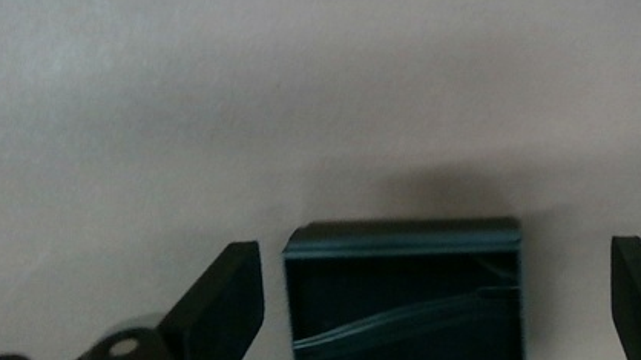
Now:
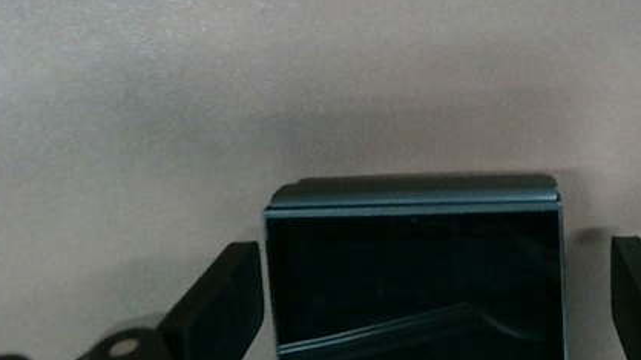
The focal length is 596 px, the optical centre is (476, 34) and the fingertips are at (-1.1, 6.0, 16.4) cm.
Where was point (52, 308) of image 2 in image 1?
[96, 274]
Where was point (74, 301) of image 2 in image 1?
[116, 267]
